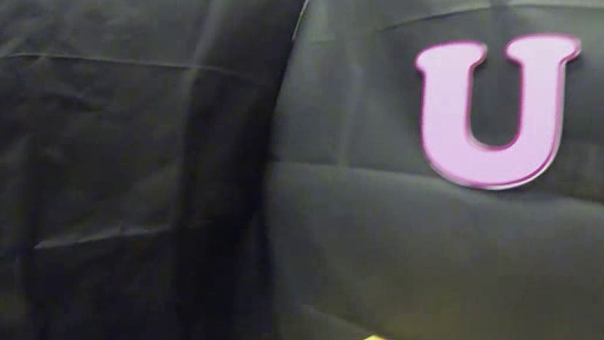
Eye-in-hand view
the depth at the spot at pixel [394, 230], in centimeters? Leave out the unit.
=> 72.1
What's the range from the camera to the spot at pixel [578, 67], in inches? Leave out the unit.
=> 19.1
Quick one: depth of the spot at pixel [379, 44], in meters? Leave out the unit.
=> 0.815
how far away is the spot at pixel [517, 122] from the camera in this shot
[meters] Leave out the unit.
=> 0.558
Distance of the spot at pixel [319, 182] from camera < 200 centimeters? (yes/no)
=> yes
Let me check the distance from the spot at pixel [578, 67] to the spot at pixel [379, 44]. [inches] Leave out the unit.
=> 16.8
